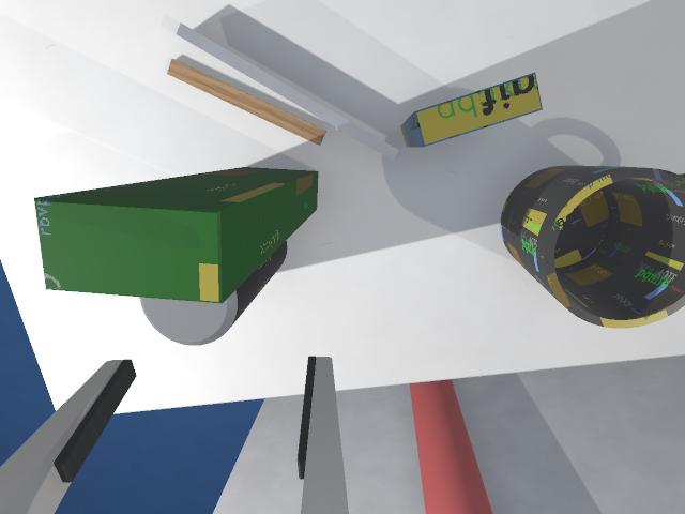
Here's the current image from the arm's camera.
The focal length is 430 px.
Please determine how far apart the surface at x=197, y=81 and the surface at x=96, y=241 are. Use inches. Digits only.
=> 9
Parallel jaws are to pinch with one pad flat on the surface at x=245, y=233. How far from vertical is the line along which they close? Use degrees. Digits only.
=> 90
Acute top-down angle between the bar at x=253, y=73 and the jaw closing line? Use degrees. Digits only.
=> 30
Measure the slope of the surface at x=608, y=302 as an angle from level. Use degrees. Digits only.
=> 89
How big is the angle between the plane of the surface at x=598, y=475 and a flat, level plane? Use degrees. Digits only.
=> 90
